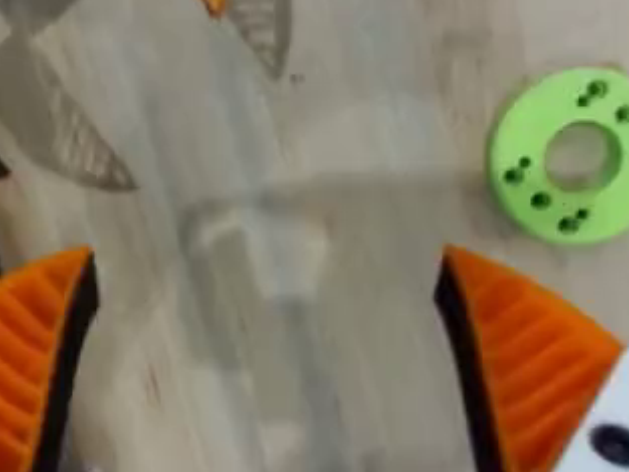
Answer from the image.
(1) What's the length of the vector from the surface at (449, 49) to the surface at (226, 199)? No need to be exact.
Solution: 6 in
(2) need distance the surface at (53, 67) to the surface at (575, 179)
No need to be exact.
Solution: 12 in
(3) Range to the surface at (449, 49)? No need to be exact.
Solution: 16 in
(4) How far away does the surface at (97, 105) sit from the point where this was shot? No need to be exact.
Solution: 16 in
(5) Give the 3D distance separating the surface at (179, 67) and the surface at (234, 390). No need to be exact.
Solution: 8 in
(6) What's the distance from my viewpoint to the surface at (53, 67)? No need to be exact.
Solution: 16 in
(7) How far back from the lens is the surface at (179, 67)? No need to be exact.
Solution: 16 in
